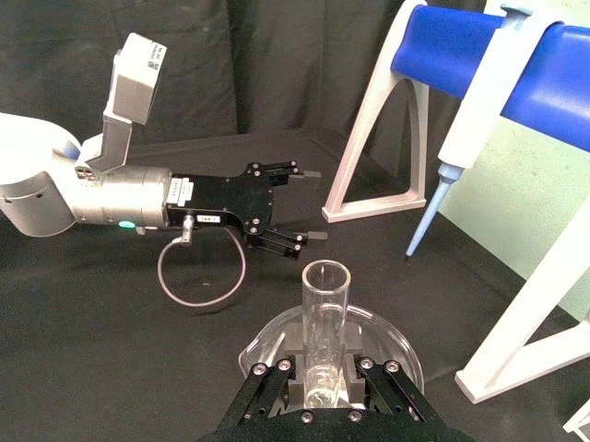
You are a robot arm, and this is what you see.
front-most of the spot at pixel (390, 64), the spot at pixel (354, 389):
The spot at pixel (354, 389).
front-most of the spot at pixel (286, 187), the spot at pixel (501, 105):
The spot at pixel (501, 105).
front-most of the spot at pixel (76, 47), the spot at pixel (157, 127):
The spot at pixel (76, 47).
